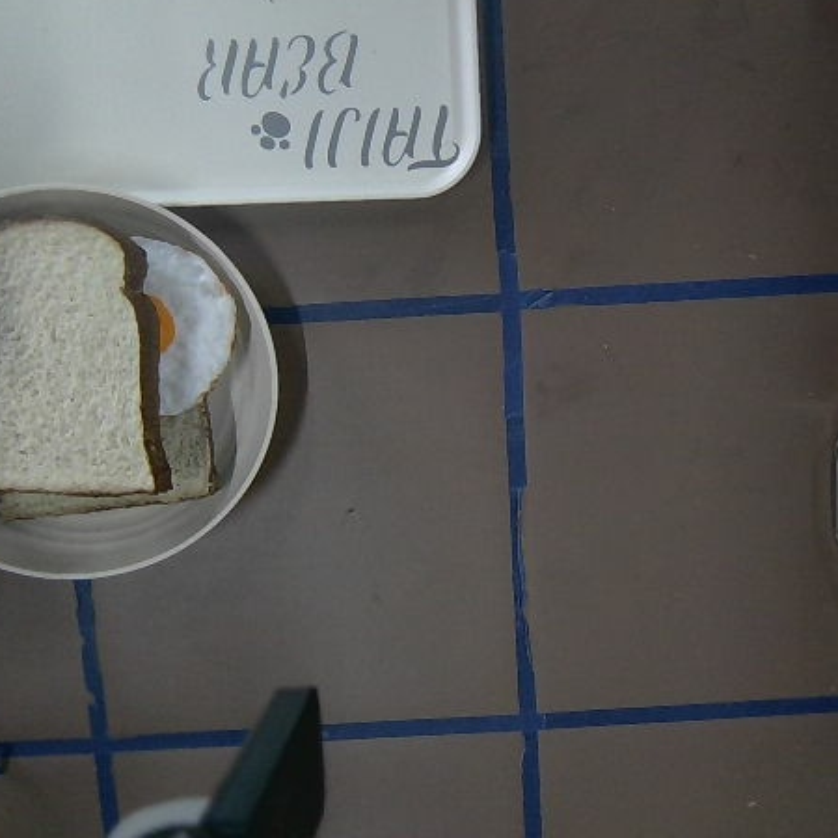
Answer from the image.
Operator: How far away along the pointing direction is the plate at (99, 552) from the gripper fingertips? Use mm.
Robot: 290 millimeters
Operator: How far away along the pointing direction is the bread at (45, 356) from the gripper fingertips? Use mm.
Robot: 275 millimeters
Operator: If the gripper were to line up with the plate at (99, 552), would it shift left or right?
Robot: left
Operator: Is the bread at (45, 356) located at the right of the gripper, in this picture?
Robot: nope
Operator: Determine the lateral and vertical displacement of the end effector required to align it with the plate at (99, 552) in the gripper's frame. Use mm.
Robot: left: 231 millimeters, down: 59 millimeters
